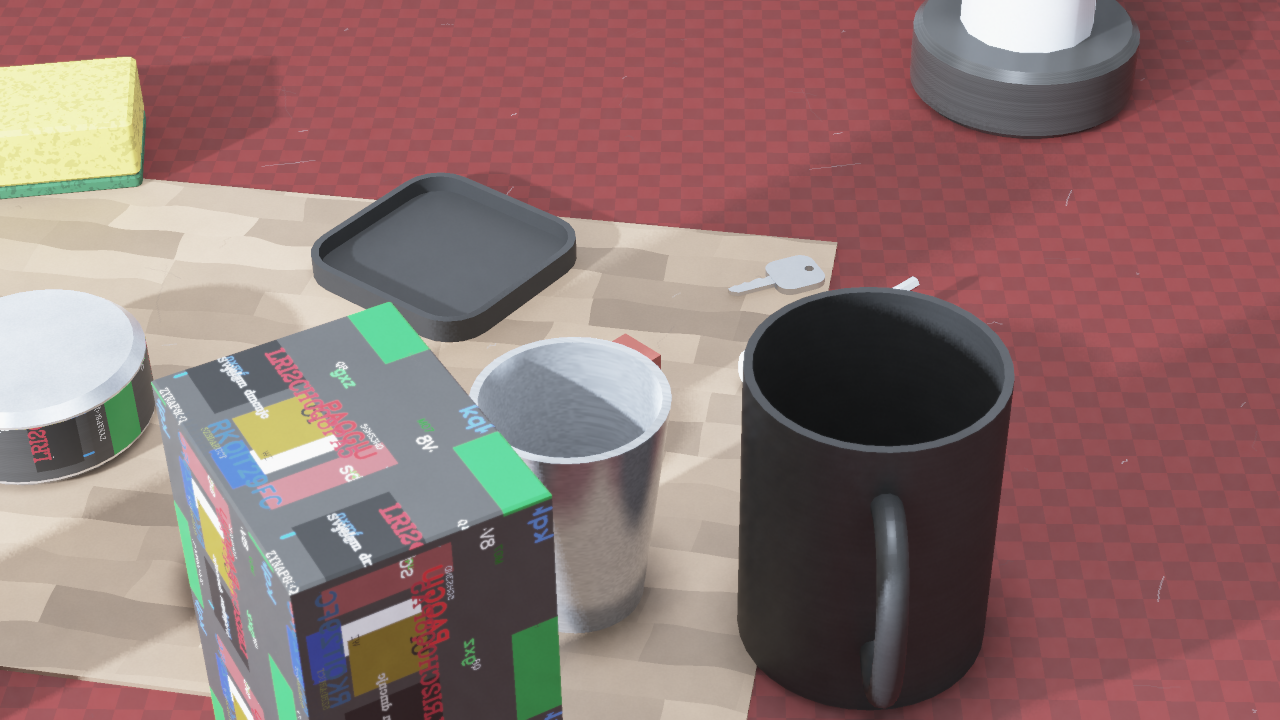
Prompt: Depth reading at the cup at (x=593, y=492)?
Options: 27.2 in | 41.0 in | 12.1 in | 18.1 in
Response: 27.2 in

Prompt: quick check: the key at (x=785, y=277) or the mug at (x=870, y=494) closer to cam?
Options: the key | the mug
Response: the mug

Prompt: How far into the scene is the tray at (x=445, y=255), counting from the camera?
Options: 77.9 in | 36.1 in
Response: 36.1 in

Prompt: Who is nearer to the camera, the surface at (x=95, y=62) or the surface at (x=181, y=630)?
Options: the surface at (x=181, y=630) | the surface at (x=95, y=62)
Response: the surface at (x=181, y=630)

